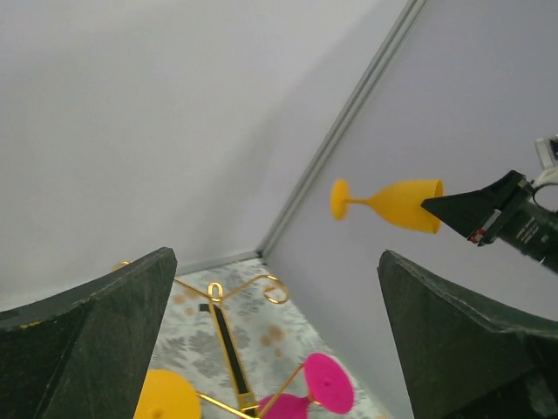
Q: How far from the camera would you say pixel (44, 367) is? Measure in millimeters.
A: 69 millimeters
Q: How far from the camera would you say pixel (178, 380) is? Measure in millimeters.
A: 314 millimeters
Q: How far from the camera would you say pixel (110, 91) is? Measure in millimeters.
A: 454 millimeters
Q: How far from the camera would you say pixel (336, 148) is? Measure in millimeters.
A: 890 millimeters
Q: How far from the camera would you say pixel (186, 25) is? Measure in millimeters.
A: 464 millimeters
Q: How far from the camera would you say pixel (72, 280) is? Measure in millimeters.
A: 644 millimeters
